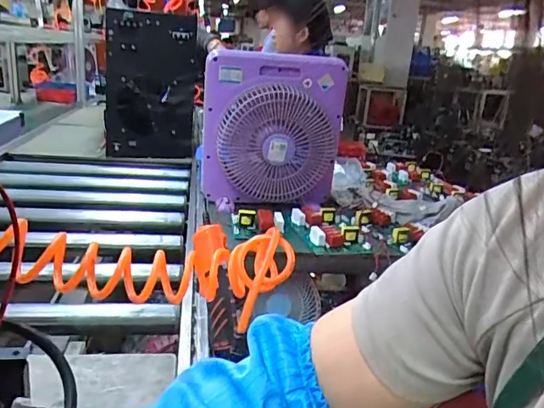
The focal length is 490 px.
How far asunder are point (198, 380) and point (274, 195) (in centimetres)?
78.6

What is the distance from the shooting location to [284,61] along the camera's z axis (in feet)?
3.455

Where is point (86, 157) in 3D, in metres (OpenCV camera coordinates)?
(-0.570, -0.142, 1.512)

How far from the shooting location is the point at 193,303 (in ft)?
2.531

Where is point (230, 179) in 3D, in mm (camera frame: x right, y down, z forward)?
(-92, -53, 1078)

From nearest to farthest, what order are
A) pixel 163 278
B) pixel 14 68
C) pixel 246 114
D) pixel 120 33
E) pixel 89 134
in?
1. pixel 163 278
2. pixel 246 114
3. pixel 120 33
4. pixel 89 134
5. pixel 14 68

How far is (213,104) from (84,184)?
492mm

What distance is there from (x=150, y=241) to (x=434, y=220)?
1.990 feet

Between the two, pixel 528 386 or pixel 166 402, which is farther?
pixel 166 402

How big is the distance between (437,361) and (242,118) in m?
0.807

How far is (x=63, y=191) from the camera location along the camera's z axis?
122.7 centimetres

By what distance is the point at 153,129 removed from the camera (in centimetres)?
163.8

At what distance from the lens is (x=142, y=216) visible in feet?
3.777

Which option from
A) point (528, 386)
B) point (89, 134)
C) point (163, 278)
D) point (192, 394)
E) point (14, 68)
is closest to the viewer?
point (528, 386)

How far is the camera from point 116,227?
3.730 feet

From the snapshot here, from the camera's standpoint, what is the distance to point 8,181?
1244 mm

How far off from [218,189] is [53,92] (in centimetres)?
154.7

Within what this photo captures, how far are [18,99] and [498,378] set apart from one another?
8.262 ft

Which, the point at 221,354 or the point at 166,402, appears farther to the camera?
the point at 221,354

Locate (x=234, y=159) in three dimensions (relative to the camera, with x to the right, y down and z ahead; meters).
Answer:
(-0.081, -0.096, 1.060)

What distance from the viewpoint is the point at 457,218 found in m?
0.276

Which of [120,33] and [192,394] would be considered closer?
[192,394]

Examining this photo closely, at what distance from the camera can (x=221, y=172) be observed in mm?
1065
